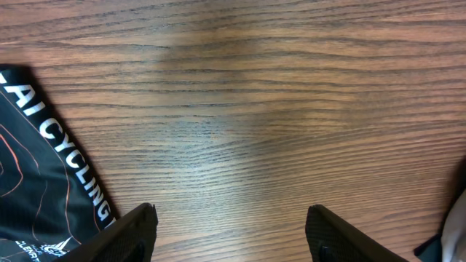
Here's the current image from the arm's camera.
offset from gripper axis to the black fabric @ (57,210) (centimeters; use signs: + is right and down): -12.5, 5.2
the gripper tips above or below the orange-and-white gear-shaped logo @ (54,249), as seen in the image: above
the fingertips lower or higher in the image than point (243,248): higher
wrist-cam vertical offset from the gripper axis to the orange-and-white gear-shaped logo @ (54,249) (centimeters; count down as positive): 8.9
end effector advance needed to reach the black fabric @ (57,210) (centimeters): 5.6
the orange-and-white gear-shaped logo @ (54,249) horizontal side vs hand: left
